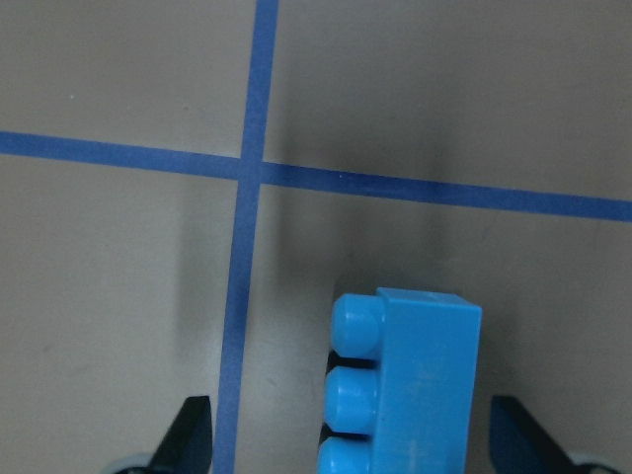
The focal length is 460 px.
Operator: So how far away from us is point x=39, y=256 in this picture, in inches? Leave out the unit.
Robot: 8.1
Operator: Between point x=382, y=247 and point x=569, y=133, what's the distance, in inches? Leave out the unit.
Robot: 4.0
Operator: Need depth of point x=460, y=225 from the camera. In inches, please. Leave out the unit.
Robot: 8.3
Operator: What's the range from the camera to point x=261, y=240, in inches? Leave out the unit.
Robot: 8.2
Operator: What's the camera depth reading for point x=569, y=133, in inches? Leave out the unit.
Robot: 8.3
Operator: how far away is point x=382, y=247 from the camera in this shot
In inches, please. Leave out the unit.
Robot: 8.3
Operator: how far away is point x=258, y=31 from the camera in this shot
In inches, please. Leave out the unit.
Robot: 8.0
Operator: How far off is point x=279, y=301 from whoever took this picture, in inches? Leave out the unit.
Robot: 8.3
